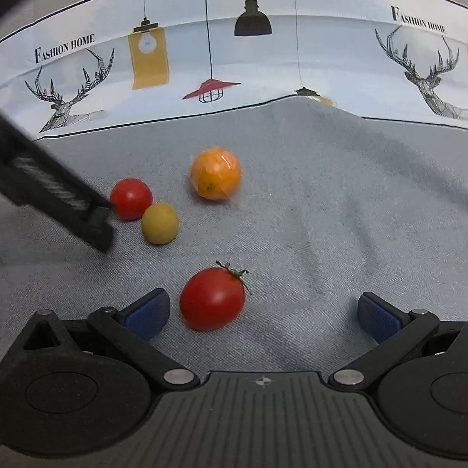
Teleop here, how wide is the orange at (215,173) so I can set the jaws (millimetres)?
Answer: 37 millimetres.
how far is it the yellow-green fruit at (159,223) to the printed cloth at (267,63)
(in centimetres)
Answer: 34.1 centimetres.
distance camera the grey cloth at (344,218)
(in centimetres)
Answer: 19.1 centimetres.
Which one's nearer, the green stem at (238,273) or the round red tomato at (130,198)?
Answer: The green stem.
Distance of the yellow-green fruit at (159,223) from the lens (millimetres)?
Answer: 167 millimetres.
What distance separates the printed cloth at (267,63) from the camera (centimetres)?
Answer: 39.3 centimetres.
